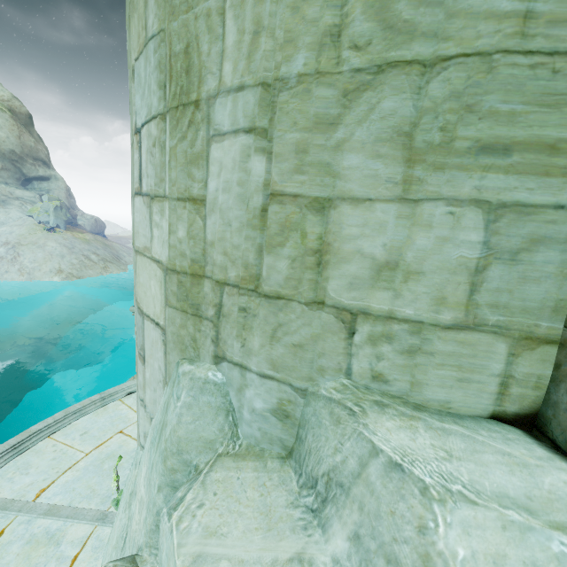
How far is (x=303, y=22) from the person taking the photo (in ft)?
3.07

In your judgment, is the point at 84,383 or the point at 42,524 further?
the point at 84,383

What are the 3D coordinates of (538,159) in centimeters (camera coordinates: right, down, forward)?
(71, -35, 79)

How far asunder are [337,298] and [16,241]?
2229 inches

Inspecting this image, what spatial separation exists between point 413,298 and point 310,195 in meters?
0.50

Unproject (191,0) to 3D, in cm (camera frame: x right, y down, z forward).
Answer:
(-39, -119, 120)

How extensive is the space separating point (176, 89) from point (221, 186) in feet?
1.78

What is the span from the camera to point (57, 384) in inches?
714

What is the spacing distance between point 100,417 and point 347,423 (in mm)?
8858

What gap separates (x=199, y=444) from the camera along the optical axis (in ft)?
4.34

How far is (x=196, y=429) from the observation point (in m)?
1.33

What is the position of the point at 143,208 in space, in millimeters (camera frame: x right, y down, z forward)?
(-869, -466, 1766)

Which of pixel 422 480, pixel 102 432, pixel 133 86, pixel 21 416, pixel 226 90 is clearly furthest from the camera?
pixel 21 416

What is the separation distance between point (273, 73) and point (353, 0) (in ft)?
1.03

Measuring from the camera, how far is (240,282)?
121cm

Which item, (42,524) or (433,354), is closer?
(433,354)

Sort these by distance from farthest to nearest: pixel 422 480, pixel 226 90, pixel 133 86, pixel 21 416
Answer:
1. pixel 21 416
2. pixel 133 86
3. pixel 226 90
4. pixel 422 480

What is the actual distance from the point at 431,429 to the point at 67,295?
4858 cm

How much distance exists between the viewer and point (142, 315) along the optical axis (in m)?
1.97

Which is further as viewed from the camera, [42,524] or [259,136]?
[42,524]

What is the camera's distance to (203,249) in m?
1.35

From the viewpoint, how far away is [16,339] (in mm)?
31469

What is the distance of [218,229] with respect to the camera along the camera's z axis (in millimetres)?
1254
